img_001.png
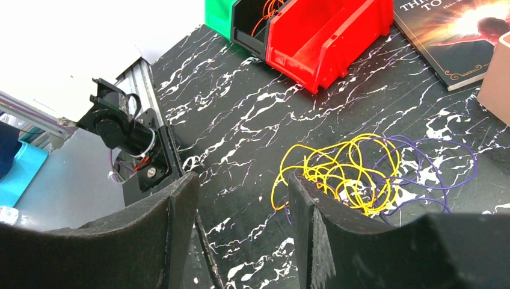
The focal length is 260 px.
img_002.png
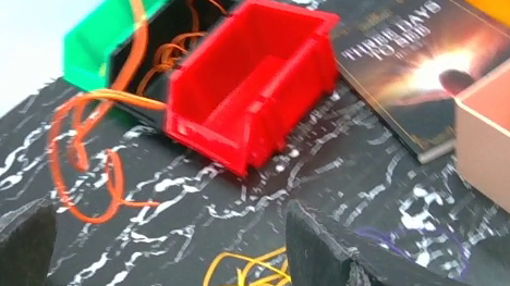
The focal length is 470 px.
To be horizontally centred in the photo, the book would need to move left.
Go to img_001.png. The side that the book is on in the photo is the right.
